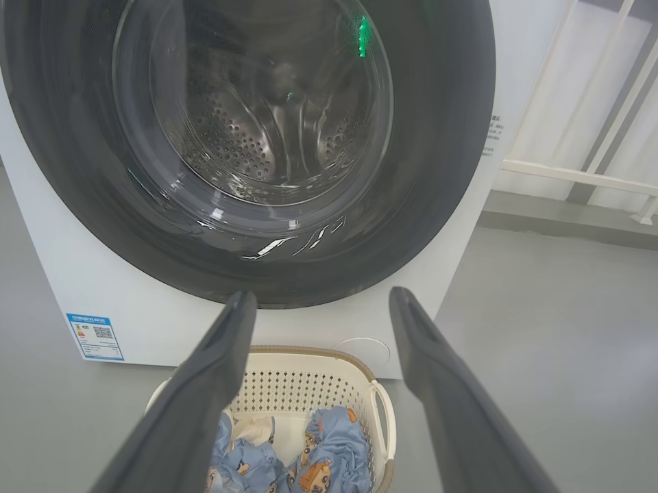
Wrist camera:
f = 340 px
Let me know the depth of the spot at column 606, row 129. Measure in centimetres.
115.3 cm.
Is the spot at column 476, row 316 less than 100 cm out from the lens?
Yes.
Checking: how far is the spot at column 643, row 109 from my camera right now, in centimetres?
108.7 cm.
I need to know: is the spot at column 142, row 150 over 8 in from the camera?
Yes.
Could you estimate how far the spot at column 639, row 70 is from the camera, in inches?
40.4 in.
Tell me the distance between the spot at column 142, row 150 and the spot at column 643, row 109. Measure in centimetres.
149.9 cm.
